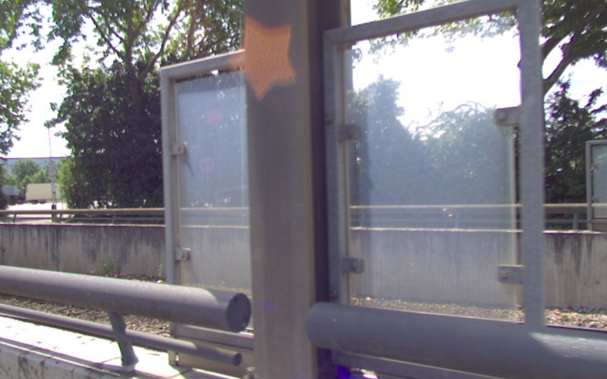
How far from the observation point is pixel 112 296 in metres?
12.6

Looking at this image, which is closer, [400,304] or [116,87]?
[400,304]

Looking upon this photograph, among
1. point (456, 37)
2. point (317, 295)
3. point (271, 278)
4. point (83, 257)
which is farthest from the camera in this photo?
point (83, 257)

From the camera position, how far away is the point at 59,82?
32.8m

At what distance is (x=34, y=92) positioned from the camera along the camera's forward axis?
46113 millimetres

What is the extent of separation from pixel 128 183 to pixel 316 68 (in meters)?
32.7

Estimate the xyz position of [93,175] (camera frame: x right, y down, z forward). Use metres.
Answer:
(-11.32, -0.75, 32.64)

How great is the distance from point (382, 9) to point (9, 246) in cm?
1843

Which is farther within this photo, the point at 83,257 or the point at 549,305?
the point at 83,257

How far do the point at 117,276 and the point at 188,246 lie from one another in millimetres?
2594

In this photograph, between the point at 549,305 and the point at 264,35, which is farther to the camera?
the point at 549,305

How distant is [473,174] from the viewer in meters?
20.7

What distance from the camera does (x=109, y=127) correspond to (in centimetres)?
2940

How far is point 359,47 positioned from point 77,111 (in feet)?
108

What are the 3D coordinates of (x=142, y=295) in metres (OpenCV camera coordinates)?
(-3.25, 2.07, 12.24)

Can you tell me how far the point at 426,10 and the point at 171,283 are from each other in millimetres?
12434

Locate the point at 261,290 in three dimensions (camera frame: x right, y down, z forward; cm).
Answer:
(-87, 199, 1251)

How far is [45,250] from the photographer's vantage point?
16.9 m

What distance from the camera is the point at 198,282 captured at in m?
13.5

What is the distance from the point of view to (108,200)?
31738mm

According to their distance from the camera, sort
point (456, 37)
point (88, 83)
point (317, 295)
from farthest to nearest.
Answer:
point (88, 83), point (317, 295), point (456, 37)

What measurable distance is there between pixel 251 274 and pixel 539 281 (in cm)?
552

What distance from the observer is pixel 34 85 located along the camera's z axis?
1805 inches
